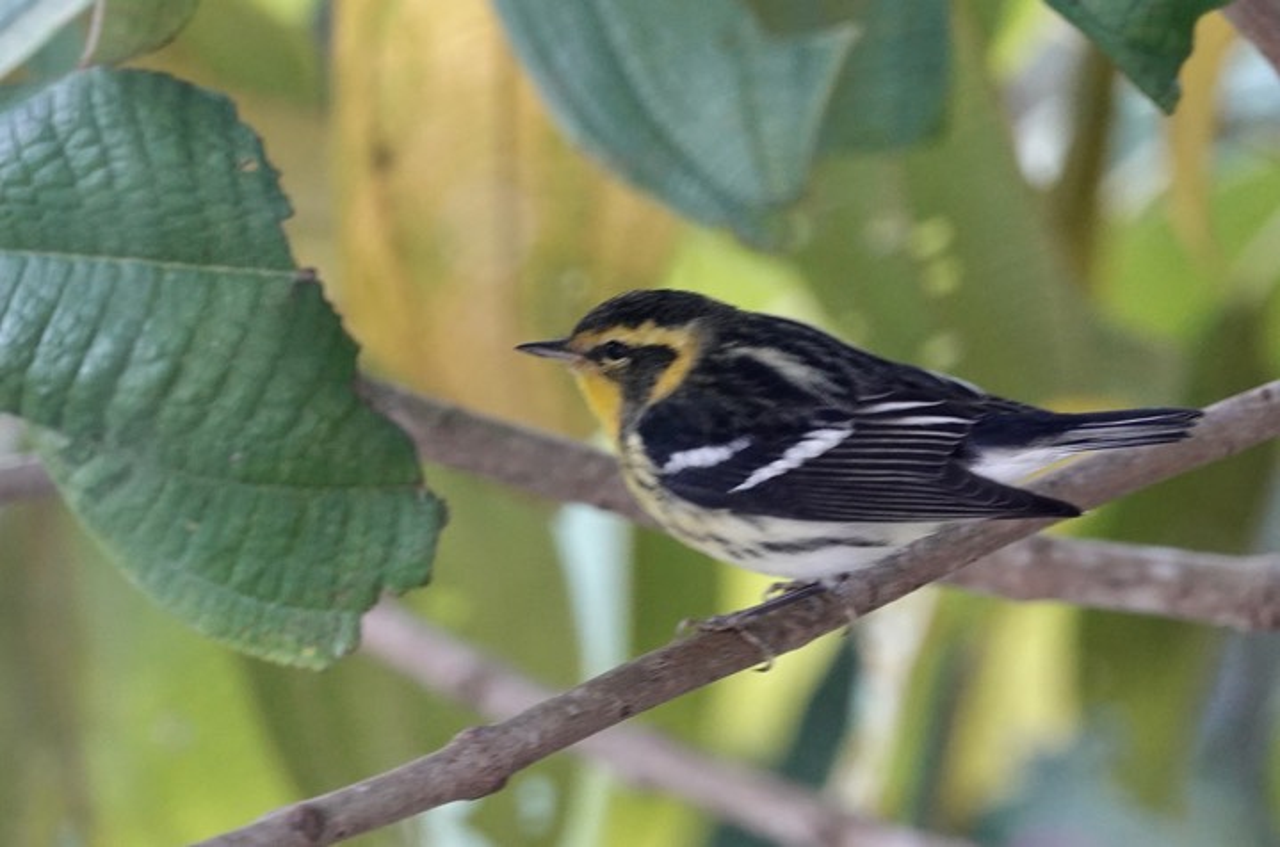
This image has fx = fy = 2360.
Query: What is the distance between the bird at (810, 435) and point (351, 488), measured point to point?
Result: 9.1 cm.
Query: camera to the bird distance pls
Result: 39.6 cm.
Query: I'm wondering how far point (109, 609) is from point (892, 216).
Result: 16.4 cm.
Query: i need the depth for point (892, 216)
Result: 43.6 cm.
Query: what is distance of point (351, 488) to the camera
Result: 33.9 cm.
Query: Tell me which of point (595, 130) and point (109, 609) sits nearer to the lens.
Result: Point (595, 130).
